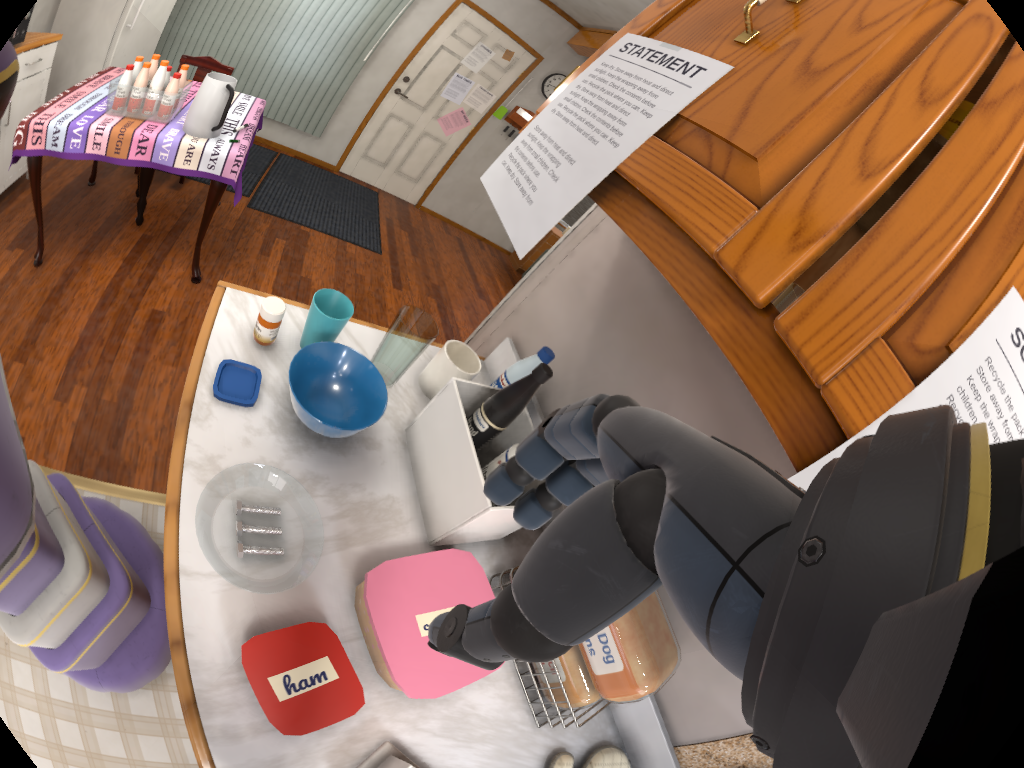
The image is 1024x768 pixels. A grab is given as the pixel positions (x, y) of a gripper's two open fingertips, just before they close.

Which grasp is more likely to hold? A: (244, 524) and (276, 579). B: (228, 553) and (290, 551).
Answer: B

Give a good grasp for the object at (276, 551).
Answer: [[231, 553], [287, 549]]

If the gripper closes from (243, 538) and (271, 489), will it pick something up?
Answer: No

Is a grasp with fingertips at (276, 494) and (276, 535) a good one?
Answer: No

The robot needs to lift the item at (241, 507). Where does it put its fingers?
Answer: [[227, 502], [288, 521]]

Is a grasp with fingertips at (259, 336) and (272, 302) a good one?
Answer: Yes

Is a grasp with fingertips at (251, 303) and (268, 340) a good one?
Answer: Yes

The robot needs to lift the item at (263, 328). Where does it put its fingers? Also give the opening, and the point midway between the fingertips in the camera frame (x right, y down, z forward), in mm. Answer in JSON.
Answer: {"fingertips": [[252, 314], [286, 325]], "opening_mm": 58, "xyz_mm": [-367, -97, 468]}

